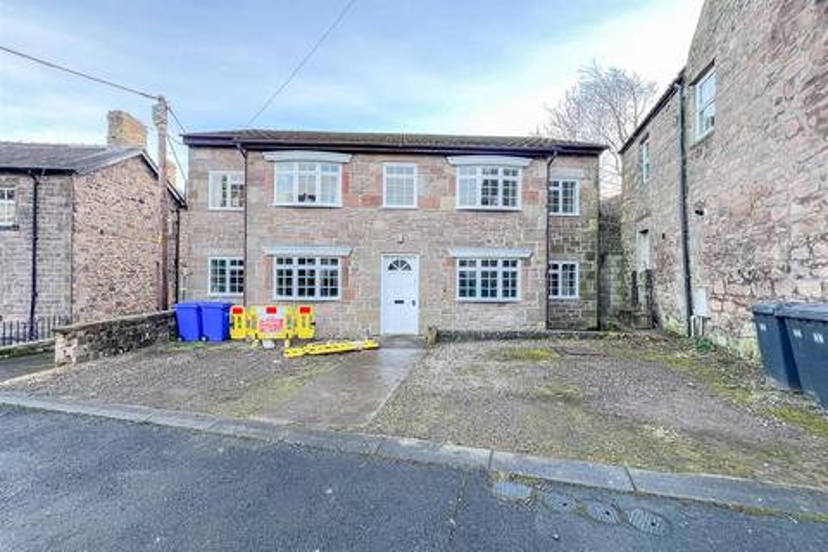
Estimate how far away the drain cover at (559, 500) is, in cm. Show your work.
Edges: (542, 498), (576, 506)
Physical size ≈ 30.1 cm
Size in pixels = sqrt((576 - 542)^2 + (506 - 498)^2) = 35 px
Focal length ≈ 370 px
Depth = focal length * physical size / size in pixels = 370 * 30.1 / 35 = 318.2 cm
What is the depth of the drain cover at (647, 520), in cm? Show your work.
Edges: (625, 514), (669, 529)
Physical size ≈ 36.2 cm
Size in pixels = sqrt((669 - 625)^2 + (529 - 514)^2) = 46 px
Depth = focal length * physical size / size in pixels = 370 * 36.2 / 46 = 291.2 cm
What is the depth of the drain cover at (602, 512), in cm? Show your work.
Edges: (584, 507), (618, 516)
Physical size ≈ 28.5 cm
Size in pixels = sqrt((618 - 584)^2 + (516 - 507)^2) = 35 px
Depth = focal length * physical size / size in pixels = 370 * 28.5 / 35 = 301.3 cm
